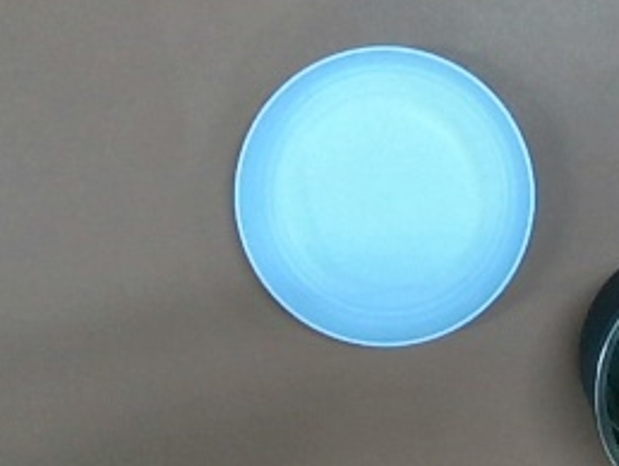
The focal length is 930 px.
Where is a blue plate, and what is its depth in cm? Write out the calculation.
Position in the image: (382, 195)
Edge pixels: (233, 196), (536, 196)
Apparent size = 536 - 233 = 303 px
True size: about 20.1 cm
Distance from the camera = focal length * true size / apparent size = 930 * 20.1 / 303 = 61.7 cm
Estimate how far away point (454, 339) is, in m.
0.653
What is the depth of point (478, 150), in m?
0.630
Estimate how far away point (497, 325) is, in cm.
65.0
